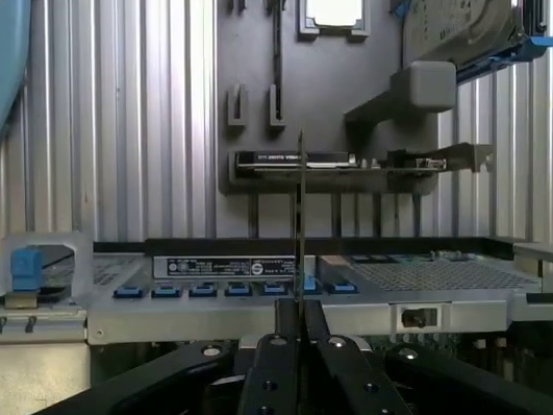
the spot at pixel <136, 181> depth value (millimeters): 365
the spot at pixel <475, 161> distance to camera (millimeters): 273
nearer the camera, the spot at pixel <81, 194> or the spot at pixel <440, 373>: spot at pixel <440, 373>
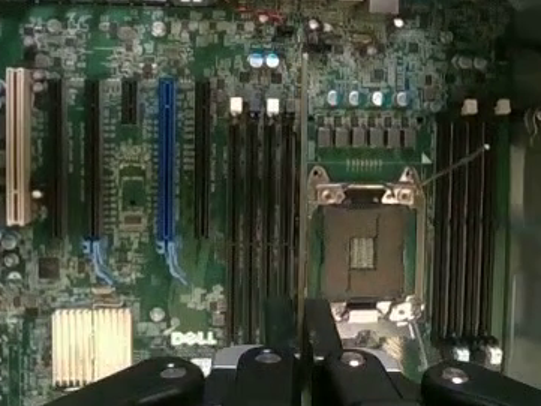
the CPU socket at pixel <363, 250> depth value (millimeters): 362
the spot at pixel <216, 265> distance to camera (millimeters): 352
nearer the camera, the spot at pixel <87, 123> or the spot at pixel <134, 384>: spot at pixel <134, 384>
